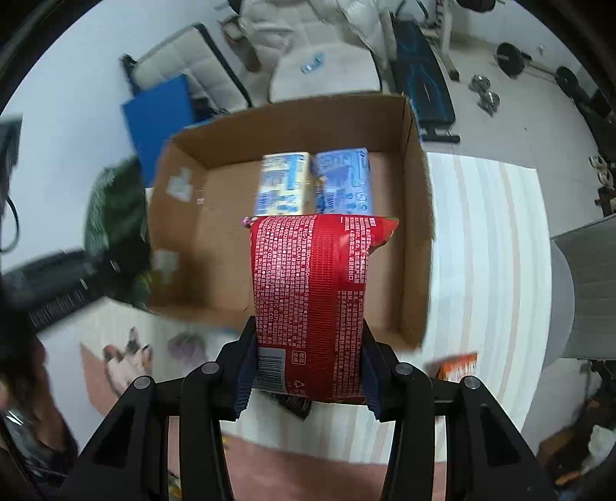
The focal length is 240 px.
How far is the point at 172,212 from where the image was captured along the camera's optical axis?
1.021 feet

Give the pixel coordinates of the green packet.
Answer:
[115,215]

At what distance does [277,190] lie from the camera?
0.270 meters

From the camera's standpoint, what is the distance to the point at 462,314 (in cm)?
24.8

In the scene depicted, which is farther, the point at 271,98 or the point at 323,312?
the point at 271,98

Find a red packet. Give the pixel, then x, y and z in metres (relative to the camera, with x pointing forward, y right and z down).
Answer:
(312, 301), at (0.090, 0.002, 0.016)

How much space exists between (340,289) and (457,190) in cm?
27.8

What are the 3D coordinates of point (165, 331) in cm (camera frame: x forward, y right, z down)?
(36.4, -25.4, 12.9)

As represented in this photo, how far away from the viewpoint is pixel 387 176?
28.0cm

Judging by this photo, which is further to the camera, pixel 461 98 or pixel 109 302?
pixel 461 98

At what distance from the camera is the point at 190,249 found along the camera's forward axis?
35.2cm

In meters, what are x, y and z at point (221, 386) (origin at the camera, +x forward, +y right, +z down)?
(0.065, -0.027, 0.040)

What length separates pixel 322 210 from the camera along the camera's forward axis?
0.271 m

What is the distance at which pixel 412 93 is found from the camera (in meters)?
0.875

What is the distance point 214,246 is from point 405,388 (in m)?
0.333

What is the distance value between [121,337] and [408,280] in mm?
579

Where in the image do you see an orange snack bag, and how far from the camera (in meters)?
(457,365), 0.225 meters

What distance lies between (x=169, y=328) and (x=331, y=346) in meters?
0.380

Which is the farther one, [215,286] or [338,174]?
[215,286]

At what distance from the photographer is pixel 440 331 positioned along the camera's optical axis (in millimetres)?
254
